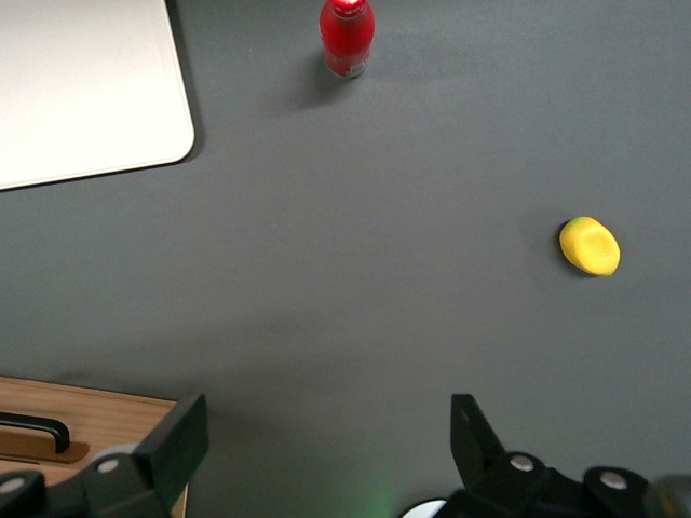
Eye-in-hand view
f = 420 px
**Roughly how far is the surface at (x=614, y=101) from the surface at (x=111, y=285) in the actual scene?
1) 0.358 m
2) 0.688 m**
2

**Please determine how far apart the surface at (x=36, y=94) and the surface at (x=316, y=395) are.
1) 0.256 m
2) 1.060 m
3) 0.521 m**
3

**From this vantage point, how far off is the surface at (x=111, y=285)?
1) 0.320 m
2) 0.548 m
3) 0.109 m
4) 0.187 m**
2

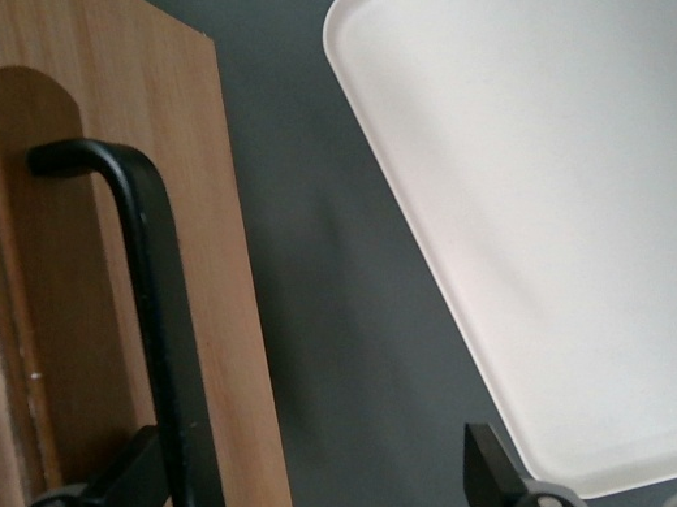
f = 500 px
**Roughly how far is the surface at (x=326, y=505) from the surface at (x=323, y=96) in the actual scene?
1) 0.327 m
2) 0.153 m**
1

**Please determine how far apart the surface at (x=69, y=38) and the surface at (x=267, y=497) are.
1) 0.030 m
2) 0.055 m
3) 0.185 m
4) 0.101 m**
3

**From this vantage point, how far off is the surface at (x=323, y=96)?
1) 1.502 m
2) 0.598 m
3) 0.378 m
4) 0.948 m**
3

